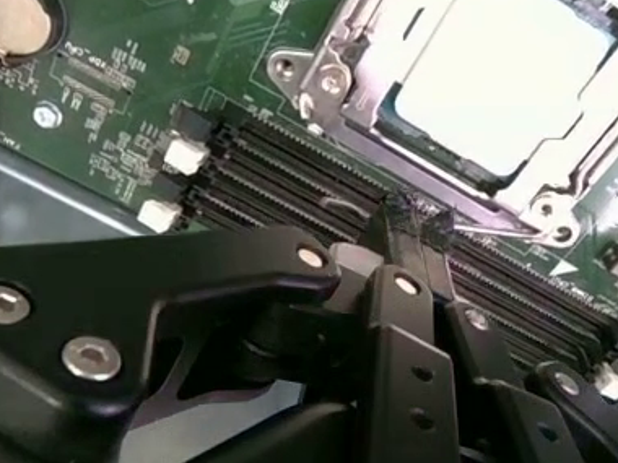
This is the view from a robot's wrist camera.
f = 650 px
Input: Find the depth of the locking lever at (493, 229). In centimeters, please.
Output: 19.1 cm
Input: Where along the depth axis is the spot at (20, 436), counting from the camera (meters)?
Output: 0.070 m
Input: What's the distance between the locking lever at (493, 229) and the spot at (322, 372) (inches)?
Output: 3.9 in
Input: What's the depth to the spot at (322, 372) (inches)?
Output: 4.4 in
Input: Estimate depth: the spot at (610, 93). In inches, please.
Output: 6.4 in
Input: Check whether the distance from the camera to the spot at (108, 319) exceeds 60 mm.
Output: yes
